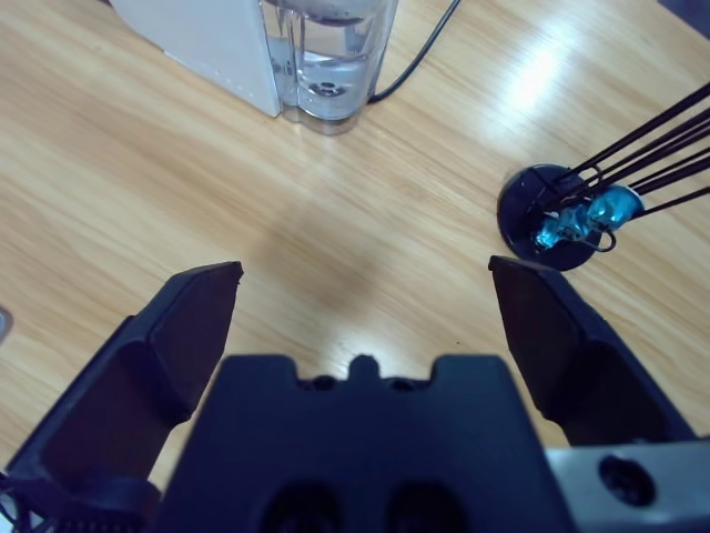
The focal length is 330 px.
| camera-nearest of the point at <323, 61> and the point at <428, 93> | The point at <323, 61> |
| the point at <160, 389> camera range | 0.082 meters |
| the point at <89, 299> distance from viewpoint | 0.276 meters |
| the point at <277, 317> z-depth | 0.293 meters |
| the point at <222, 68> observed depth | 0.282 meters |
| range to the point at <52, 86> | 0.295 meters |
